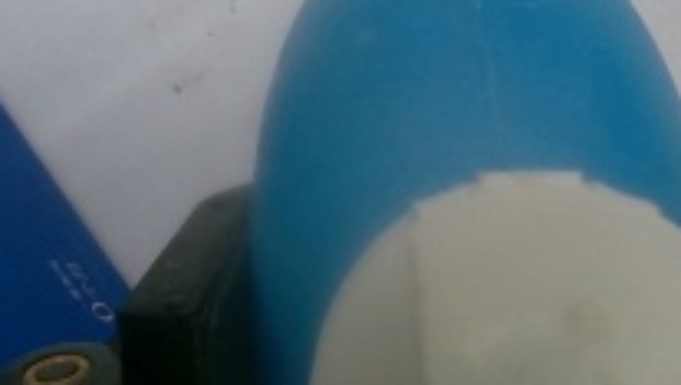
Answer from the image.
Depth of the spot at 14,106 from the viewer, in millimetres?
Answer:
Roughly 243 mm.
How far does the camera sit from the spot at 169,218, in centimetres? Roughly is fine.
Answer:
The camera is 24 cm from the spot at 169,218.
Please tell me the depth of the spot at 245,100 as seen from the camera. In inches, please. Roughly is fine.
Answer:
I'd estimate 9 in.
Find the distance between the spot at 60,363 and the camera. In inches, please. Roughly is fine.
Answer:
I'd estimate 3 in.
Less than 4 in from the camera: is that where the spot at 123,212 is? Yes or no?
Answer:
No
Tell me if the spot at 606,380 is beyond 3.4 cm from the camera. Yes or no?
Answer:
Yes
